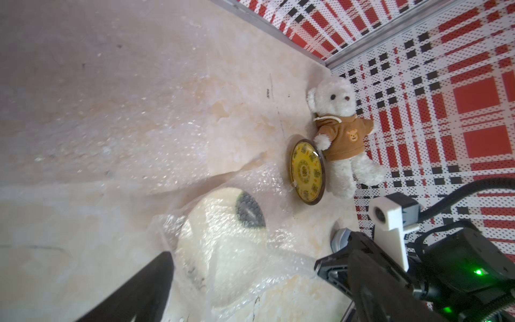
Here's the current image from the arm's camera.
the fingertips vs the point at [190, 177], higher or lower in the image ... lower
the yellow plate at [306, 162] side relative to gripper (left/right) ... right
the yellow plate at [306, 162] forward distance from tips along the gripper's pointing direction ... 34.3 centimeters
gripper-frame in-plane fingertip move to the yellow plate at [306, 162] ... right by 11.8 centimeters, then down by 12.6 centimeters
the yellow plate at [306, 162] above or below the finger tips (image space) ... above
